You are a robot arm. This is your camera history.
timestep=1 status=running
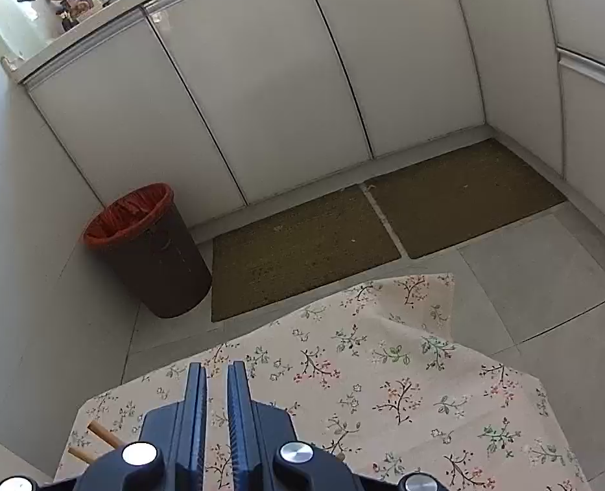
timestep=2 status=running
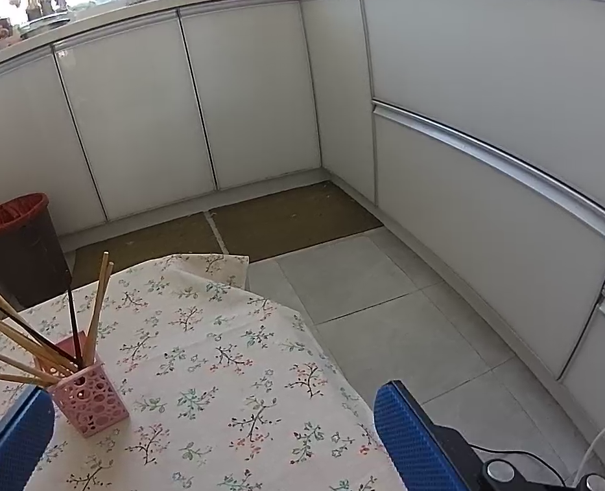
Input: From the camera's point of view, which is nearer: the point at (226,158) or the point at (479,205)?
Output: the point at (479,205)
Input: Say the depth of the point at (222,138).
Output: 130.6 centimeters
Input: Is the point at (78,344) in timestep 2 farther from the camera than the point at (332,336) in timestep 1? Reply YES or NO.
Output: NO
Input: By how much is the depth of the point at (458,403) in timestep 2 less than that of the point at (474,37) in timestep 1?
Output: 25.0 centimeters
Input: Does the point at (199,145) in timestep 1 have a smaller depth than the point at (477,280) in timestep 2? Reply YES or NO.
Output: NO
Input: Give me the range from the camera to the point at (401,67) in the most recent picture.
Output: 84.9 centimeters
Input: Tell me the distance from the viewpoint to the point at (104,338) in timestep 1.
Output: 88.9 centimeters
